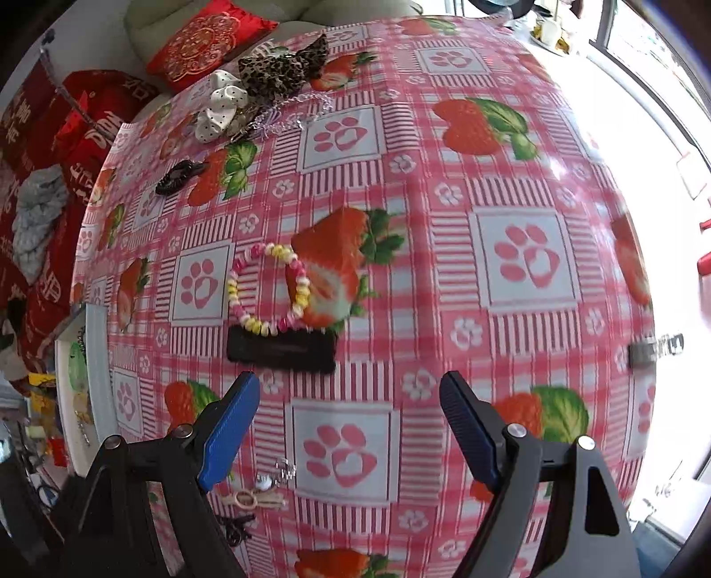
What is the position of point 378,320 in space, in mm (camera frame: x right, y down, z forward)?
(18, 10, 166)

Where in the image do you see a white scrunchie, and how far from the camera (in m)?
(220, 111), 0.226 m

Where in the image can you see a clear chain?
(293, 113)

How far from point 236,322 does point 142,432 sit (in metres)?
0.18

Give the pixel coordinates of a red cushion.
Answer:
(208, 38)

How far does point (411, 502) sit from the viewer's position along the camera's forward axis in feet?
0.45

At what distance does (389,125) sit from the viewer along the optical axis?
0.19m

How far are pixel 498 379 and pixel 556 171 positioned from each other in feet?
0.55

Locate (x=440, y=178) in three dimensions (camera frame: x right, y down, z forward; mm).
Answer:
(66, -89, 172)

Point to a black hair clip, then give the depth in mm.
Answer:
[281, 349], 172 mm

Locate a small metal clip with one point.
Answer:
[656,349]

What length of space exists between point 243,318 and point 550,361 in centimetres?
20.3

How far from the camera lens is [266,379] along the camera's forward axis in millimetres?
178

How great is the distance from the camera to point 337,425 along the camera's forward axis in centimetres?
15.9

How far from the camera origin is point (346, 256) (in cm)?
17.9

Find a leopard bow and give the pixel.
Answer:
(284, 66)

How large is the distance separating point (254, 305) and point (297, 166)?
0.12m

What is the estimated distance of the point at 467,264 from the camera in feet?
0.52

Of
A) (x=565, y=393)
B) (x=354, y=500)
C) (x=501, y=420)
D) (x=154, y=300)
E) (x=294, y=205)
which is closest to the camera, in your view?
(x=501, y=420)

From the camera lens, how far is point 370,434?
0.502 feet

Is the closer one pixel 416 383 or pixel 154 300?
pixel 416 383

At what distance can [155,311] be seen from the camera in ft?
0.73

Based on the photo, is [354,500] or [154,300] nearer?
[354,500]
